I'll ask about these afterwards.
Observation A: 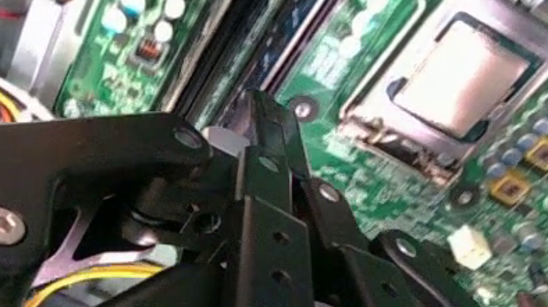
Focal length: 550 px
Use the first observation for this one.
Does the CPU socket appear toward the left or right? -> right
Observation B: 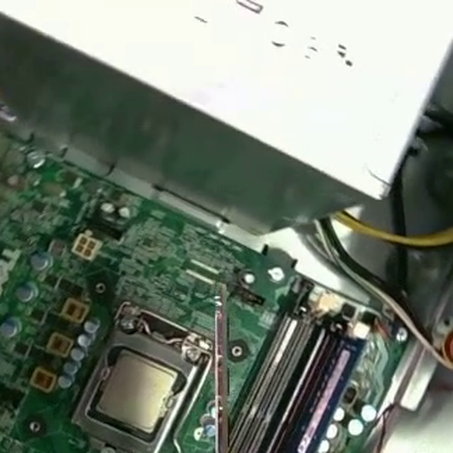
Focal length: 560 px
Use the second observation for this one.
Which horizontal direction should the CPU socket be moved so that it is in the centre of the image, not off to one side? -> right
